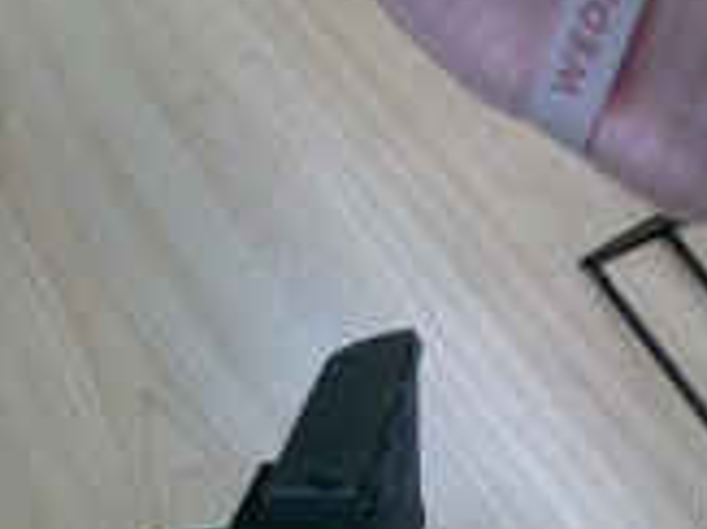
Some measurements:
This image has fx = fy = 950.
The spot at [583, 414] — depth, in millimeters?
The camera is 291 millimeters from the spot at [583, 414].

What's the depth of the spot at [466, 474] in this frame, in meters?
Roughly 0.283 meters.

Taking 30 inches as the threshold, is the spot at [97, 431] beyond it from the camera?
no

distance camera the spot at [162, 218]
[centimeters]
Approximately 35.3 centimeters.

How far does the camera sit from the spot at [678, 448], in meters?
About 0.280 meters from the camera.

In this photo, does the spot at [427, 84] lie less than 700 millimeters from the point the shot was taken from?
yes

